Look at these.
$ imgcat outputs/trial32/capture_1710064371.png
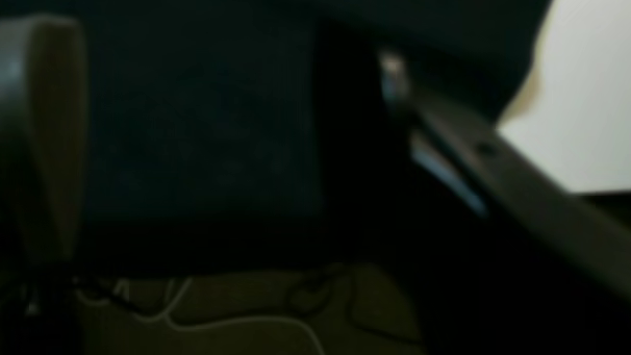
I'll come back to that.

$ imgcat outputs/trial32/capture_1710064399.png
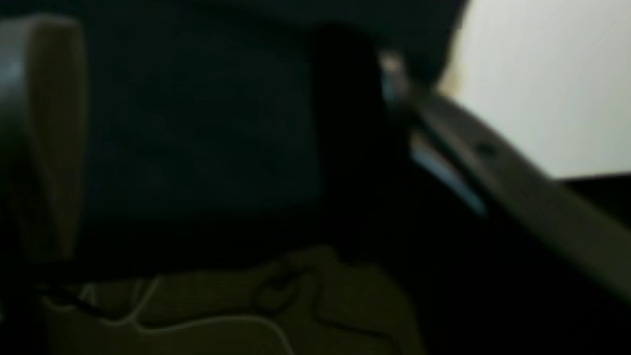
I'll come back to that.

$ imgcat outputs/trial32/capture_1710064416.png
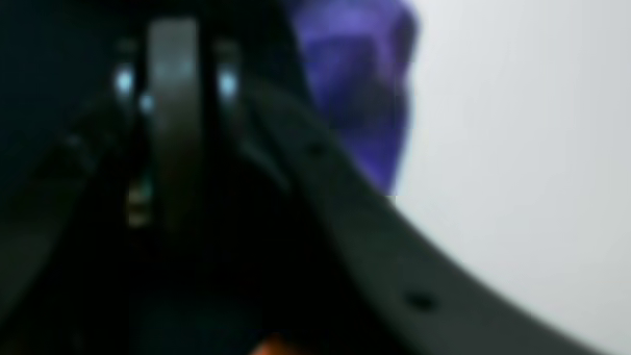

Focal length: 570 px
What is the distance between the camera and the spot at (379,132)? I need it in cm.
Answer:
16.5
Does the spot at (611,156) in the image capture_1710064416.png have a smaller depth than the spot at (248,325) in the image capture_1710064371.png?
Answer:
Yes
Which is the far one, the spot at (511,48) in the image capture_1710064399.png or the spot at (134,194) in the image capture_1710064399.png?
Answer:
spot at (511,48) in the image capture_1710064399.png
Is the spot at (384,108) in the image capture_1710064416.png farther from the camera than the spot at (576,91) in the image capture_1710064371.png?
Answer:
No
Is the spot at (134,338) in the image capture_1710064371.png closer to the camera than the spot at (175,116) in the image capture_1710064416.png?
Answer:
No
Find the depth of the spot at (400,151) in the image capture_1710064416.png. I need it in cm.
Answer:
16.7
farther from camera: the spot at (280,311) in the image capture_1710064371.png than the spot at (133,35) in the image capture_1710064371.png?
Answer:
Yes
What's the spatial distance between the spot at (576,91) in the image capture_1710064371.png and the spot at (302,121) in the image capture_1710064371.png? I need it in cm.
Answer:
9.3
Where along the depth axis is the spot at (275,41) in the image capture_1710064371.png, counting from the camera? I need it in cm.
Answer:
17.5
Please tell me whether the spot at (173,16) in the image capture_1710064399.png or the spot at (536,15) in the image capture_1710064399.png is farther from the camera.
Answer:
spot at (536,15) in the image capture_1710064399.png
